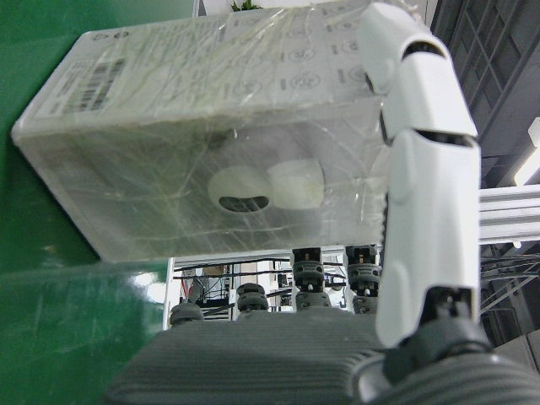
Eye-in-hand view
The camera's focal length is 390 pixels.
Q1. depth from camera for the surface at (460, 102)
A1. roughly 0.095 m

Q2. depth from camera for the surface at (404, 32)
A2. roughly 0.102 m

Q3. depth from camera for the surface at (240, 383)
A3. roughly 0.095 m

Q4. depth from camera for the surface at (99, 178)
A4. roughly 0.177 m

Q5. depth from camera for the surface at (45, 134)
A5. roughly 0.161 m

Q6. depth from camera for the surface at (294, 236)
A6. roughly 0.209 m

